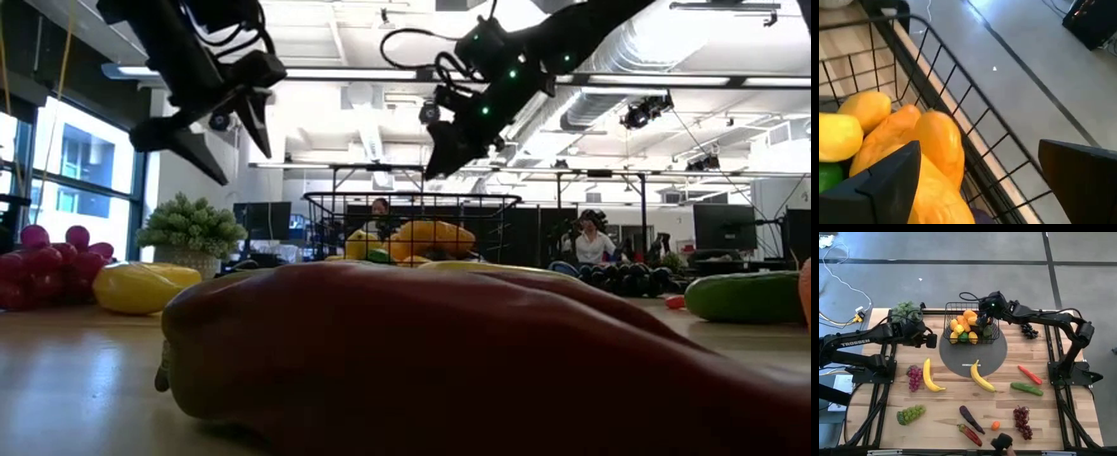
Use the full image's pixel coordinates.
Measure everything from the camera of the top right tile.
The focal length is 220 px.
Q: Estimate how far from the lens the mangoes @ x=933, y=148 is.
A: 0.7 ft
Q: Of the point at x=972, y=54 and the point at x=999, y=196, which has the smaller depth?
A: the point at x=999, y=196
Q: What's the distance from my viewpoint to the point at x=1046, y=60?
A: 6.4 ft
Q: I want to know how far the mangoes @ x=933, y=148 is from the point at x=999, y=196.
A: 0.4 ft
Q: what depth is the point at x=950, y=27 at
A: 6.0 ft
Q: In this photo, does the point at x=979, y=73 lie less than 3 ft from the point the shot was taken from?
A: no
